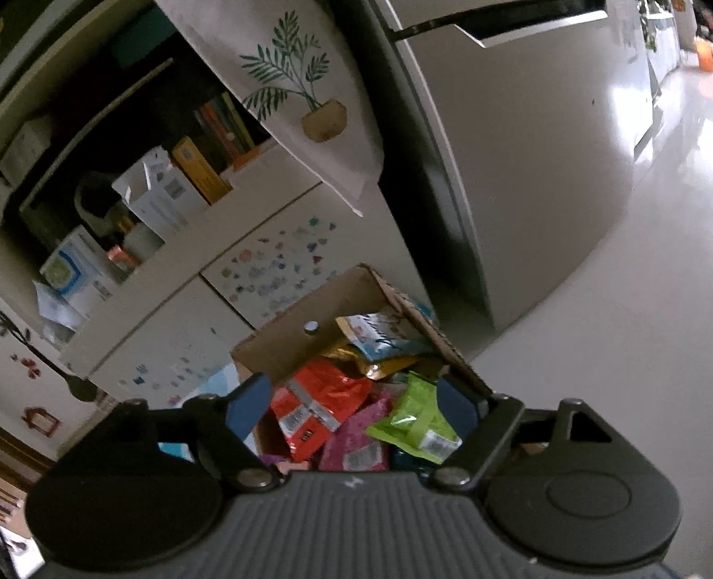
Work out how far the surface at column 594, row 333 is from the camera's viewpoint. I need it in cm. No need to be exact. 54 cm
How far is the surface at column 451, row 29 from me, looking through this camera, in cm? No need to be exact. 27 cm
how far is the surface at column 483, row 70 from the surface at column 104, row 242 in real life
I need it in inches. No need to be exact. 22 in
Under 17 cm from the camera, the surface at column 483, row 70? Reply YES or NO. NO
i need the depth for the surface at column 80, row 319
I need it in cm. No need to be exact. 36 cm
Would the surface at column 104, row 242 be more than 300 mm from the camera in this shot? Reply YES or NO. YES
